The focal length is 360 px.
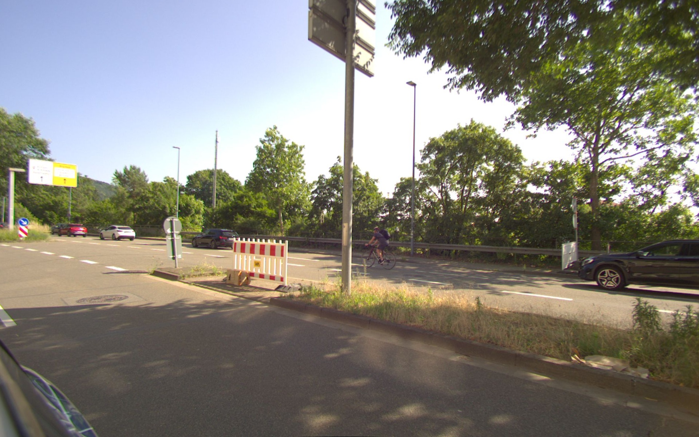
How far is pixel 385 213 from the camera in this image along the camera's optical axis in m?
25.2

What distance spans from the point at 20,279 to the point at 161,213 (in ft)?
121

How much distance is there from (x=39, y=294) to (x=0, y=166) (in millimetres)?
40380

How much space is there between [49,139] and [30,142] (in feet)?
6.04

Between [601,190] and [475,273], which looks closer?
[475,273]

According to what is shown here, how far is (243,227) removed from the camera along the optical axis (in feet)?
113

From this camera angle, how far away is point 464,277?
11.7 meters

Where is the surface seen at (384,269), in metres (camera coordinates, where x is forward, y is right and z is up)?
(13.70, 1.52, -1.91)

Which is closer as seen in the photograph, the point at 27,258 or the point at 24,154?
the point at 27,258

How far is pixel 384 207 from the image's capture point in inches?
975

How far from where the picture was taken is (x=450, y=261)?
18.0m

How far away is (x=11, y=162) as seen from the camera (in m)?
34.2

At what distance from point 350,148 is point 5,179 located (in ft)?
158

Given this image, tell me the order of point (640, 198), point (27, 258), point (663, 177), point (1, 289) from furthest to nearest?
1. point (640, 198)
2. point (663, 177)
3. point (27, 258)
4. point (1, 289)

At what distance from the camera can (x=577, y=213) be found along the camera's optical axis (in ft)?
55.1

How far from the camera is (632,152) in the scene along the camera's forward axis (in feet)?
53.7

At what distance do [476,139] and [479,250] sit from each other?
19.2 ft

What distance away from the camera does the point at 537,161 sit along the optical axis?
71.7 feet

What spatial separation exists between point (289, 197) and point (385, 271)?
61.5 ft

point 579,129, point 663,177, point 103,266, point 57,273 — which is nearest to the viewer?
point 57,273

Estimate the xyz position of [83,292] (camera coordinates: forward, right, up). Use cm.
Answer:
(760, -545, -153)

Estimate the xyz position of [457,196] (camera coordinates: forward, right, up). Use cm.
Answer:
(2411, 750, 132)
